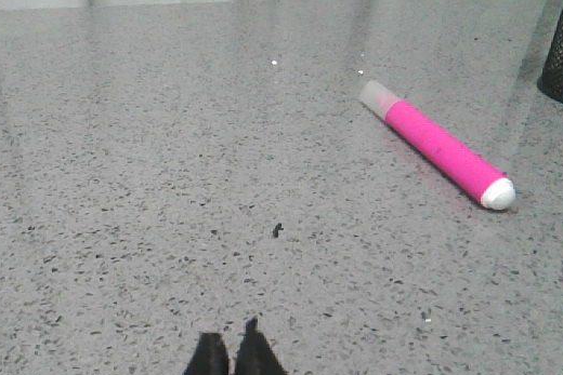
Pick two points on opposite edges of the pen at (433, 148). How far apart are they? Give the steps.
True size ~ 1.6 cm
Edges: (426, 158), (447, 132)
Apparent size = sqrt((447 - 426)**2 + (158 - 132)**2) = 33 px
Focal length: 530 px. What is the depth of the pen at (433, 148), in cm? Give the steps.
Depth = focal length * true size / apparent size = 530 * 1.6 / 33 = 25.7 cm
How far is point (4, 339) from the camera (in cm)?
18.2
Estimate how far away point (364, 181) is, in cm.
26.6
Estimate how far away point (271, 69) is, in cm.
40.1
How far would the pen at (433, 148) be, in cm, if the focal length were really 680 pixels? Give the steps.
Depth = focal length * true size / apparent size = 680 * 1.6 / 33 = 33.0 cm
